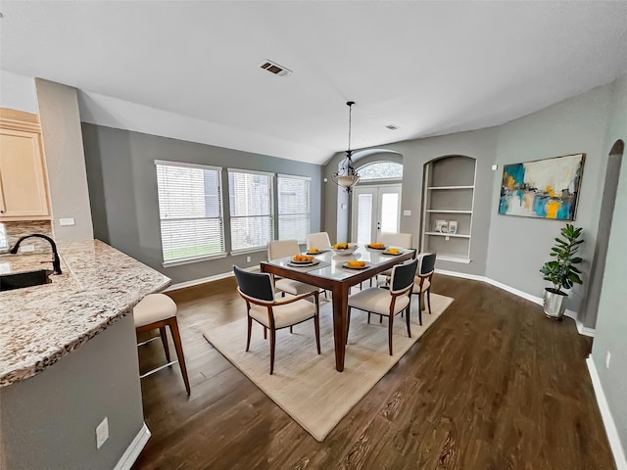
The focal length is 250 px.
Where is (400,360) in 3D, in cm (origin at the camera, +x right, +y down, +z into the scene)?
(82, 119, 237)

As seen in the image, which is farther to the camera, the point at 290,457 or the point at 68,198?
the point at 68,198

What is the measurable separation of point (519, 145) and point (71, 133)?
19.9 feet

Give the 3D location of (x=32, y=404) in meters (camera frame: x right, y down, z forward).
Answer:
(-0.97, 0.59, 0.87)

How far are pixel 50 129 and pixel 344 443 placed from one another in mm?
4096

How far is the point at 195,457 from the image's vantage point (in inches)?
57.4

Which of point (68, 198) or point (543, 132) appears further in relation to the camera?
point (543, 132)

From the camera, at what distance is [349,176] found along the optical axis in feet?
10.9

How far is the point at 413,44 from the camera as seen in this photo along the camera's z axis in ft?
7.03

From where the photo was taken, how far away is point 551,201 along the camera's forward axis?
342 centimetres

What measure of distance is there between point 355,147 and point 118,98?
4457mm

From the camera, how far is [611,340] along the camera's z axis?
1.83m

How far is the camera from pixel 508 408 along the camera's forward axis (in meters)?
1.80

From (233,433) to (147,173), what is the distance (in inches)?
148

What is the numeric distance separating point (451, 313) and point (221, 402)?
2.92m

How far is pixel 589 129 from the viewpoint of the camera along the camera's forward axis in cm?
298

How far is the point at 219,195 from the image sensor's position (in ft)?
15.5

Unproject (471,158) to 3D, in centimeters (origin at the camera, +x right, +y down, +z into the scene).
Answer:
(300, -146, 474)

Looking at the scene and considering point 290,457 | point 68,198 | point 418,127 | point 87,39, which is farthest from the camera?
point 418,127

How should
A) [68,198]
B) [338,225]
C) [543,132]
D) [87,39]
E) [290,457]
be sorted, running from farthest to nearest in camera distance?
[338,225] > [543,132] > [68,198] > [87,39] > [290,457]

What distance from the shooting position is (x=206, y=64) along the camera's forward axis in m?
2.42

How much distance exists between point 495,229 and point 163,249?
18.6 feet

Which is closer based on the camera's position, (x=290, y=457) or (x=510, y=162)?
(x=290, y=457)
